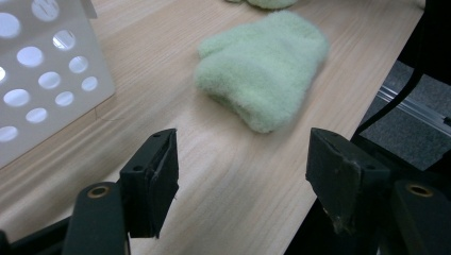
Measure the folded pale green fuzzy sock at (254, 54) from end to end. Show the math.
Actual size ≈ 7.9 cm
Opposite edges: (224, 31), (305, 94)
Apparent size = √((305 − 224)² + (94 − 31)²) = 103 px
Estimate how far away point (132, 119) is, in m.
0.147
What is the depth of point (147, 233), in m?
0.070
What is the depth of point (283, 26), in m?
0.189
